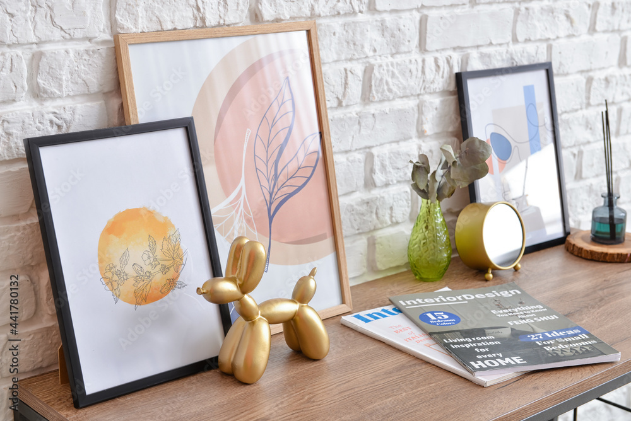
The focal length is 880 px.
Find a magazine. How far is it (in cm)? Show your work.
Pixel: (501, 330)
Edge pixels: (390, 300), (619, 357)
Apparent size = √((619 − 390)² + (357 − 300)²) = 236 px
Real size ≈ 30.0 cm
Distance from the camera = focal length × real size ÷ apparent size = 880 × 30.0 ÷ 236 = 111.9 cm
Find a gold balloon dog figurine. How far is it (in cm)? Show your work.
Pixel: (260, 317)
Edge pixels: (231, 246), (314, 359)
Apparent size = √((314 − 231)² + (359 − 246)²) = 140 px
Real size ≈ 16.6 cm
Distance from the camera = focal length × real size ÷ apparent size = 880 × 16.6 ÷ 140 = 104.3 cm
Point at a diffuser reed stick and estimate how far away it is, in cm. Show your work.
Pixel: (608, 167)
Edge pixels: (606, 99), (612, 239)
Apparent size = √((612 − 606)² + (239 − 99)²) = 140 px
Real size ≈ 22.9 cm
Distance from the camera = focal length × real size ÷ apparent size = 880 × 22.9 ÷ 140 = 143.9 cm
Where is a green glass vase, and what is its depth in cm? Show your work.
Pixel: (430, 243)
Edge pixels: (428, 281), (430, 200)
Apparent size = √((430 − 428)² + (281 − 200)²) = 81 px
Real size ≈ 11.9 cm
Distance from the camera = focal length × real size ÷ apparent size = 880 × 11.9 ÷ 81 = 129.3 cm
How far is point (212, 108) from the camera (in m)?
1.139
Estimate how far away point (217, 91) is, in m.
1.143
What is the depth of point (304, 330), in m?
1.075
